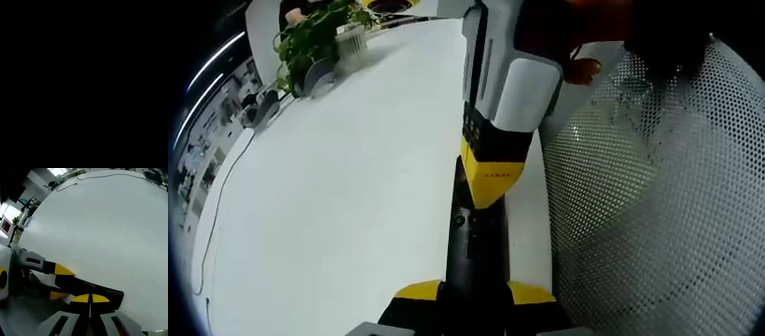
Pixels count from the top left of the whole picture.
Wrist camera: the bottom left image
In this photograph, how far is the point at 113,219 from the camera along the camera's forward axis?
15.9cm

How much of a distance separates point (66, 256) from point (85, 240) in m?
0.063

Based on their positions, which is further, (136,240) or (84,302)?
(136,240)

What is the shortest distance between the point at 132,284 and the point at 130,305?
0.043 metres

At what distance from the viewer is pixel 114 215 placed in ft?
0.526

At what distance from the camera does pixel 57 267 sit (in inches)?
4.93

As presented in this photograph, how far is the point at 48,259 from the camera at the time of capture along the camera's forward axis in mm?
210

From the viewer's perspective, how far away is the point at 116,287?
0.115m

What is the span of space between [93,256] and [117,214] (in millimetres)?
125

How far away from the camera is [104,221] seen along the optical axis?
0.168m

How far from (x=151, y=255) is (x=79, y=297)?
0.151 meters

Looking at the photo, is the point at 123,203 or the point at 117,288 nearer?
the point at 117,288

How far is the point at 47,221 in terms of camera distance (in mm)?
299

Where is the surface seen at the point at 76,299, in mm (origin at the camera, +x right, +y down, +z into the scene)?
(-11, 59, 80)

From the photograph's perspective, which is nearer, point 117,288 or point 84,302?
point 84,302

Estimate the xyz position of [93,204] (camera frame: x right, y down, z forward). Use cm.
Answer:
(2.9, -15.4, 20.4)

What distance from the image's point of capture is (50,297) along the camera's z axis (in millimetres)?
111
